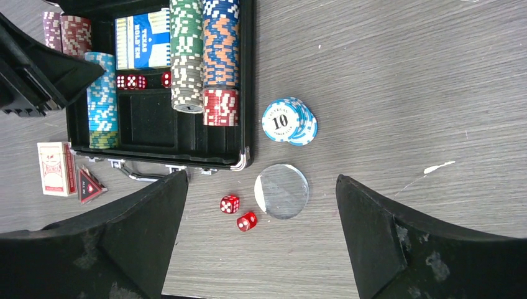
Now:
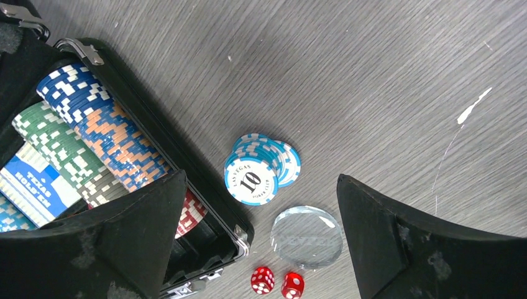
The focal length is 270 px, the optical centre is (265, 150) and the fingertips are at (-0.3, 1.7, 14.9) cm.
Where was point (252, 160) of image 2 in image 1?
[291, 108]
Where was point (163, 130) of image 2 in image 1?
[250, 59]
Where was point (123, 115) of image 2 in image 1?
[237, 33]
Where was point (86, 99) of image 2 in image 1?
[227, 9]
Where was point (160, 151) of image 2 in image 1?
[240, 68]
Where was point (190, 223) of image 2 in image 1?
[224, 122]
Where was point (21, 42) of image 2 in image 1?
out of view
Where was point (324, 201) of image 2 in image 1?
[311, 173]
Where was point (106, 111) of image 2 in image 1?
[231, 23]
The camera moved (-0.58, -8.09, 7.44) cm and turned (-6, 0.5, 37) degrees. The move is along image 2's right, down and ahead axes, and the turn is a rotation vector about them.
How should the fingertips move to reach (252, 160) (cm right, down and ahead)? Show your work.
In image 1: (291, 108)
Lens distortion: small
Corrected for the turn = (291, 108) rotated by (6, -0.5, -37) degrees = (249, 74)
Parallax in y = 74 - 160 = -86 px
Pixels from centre = 74 - 150 = -76 px
Depth = (focal length * move down - pixels from centre * move ahead) / parallax = (270 * (-8.09) - (-76) * 7.44) / (-86) = (-2184.3 - (-565.44)) / (-86) = -1618.86 / (-86) = 18.8 cm
Right of the camera = (x - centre x) * depth / focal length = (252 - 265) * 18.8 / 270 = -0.9 cm
Down from the camera = (y - centre y) * depth / focal length = (160 - 150) * 18.8 / 270 = 0.7 cm
Offset = (right, down, depth) - fingertips = (-0.9, 0.7, 18.8) - (-0.3, 1.7, 14.9) = (-0.6, -1.0, 3.9) cm
Would closing now pinch that exact spot? no
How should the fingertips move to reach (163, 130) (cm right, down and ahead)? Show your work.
In image 1: (250, 59)
Lens distortion: small
Corrected for the turn = (250, 59) rotated by (6, -0.5, -37) degrees = (184, 58)
Parallax in y = 58 - 130 = -72 px
Pixels from centre = 58 - 150 = -92 px
Depth = (focal length * move down - pixels from centre * move ahead) / parallax = (270 * (-8.09) - (-92) * 7.44) / (-72) = (-2184.3 - (-684.48)) / (-72) = -1499.82 / (-72) = 20.8 cm
Right of the camera = (x - centre x) * depth / focal length = (163 - 265) * 20.8 / 270 = -7.9 cm
Down from the camera = (y - centre y) * depth / focal length = (130 - 150) * 20.8 / 270 = -1.5 cm
Offset = (right, down, depth) - fingertips = (-7.9, -1.5, 20.8) - (-0.3, 1.7, 14.9) = (-7.6, -3.2, 5.9) cm
Would closing now pinch that exact spot? no
